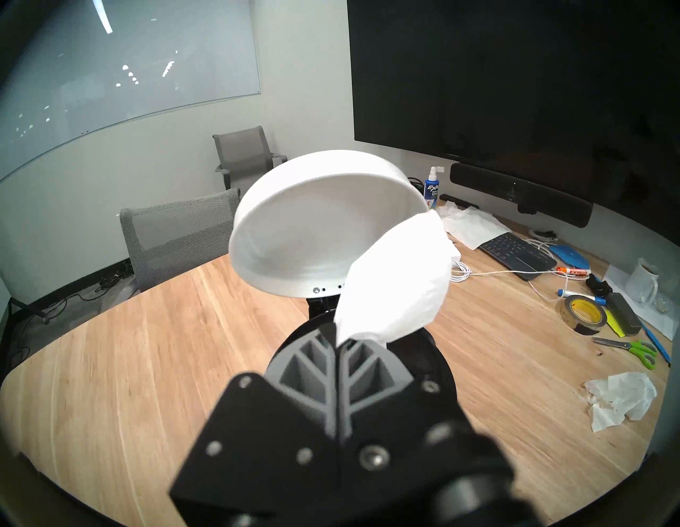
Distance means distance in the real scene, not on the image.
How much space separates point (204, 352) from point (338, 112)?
1.493 metres

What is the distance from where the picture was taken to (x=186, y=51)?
1.696m

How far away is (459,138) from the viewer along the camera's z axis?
82.5 cm

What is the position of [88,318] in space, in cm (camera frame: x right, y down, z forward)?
(-192.3, 43.5, 165.6)

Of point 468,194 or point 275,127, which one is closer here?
point 468,194

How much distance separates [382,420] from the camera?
63mm

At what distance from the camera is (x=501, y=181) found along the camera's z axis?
0.753 meters

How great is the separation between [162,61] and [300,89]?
1.164m

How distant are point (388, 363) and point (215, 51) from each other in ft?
8.795

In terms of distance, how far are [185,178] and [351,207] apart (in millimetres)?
2448

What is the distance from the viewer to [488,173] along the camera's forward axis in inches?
30.66

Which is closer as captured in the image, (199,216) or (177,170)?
(199,216)

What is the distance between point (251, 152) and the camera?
224.5 centimetres

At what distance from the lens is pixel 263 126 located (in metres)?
2.340

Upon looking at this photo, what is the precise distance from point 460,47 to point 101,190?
8.342 feet

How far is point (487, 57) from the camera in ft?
2.078

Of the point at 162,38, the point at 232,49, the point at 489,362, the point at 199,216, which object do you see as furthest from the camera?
the point at 232,49

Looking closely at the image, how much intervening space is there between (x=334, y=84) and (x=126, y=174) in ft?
5.880

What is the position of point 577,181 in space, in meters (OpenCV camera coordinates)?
(0.631, -0.213, 0.573)

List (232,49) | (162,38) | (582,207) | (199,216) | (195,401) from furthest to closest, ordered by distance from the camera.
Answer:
(232,49), (162,38), (199,216), (582,207), (195,401)

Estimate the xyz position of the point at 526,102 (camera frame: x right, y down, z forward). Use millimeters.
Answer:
(520, -438, 606)

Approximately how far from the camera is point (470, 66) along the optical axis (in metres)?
0.691

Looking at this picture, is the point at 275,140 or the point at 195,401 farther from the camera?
the point at 275,140
